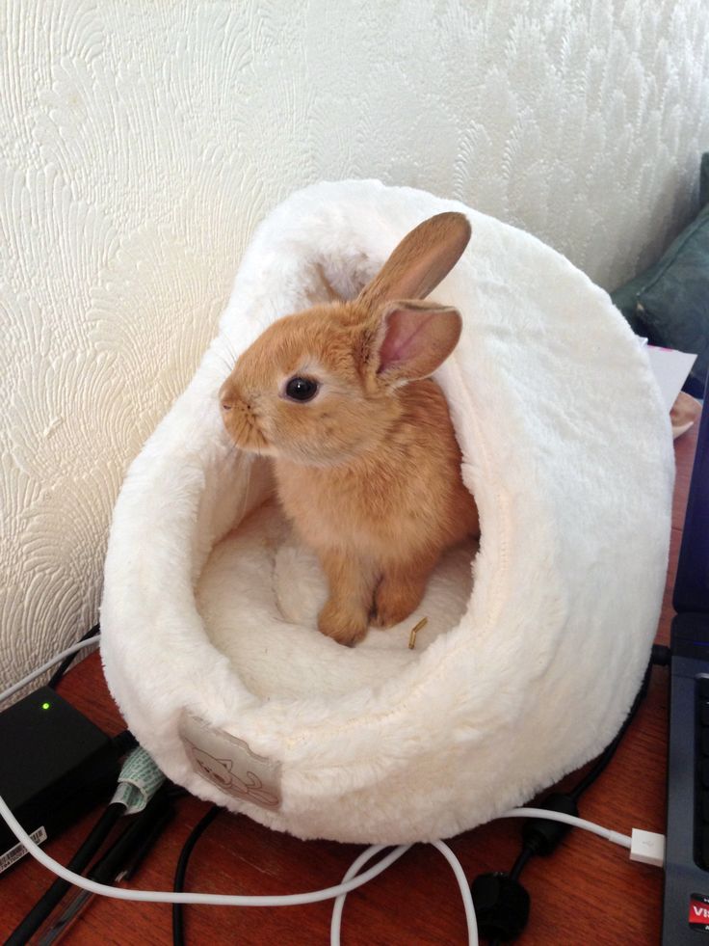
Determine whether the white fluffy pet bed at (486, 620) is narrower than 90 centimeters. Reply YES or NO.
YES
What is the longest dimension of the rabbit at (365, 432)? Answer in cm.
25.1 centimeters
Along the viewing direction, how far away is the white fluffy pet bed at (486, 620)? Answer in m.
0.562 meters
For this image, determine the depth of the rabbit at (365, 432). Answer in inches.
24.9 inches
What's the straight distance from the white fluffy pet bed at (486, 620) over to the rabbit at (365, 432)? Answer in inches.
5.5 inches
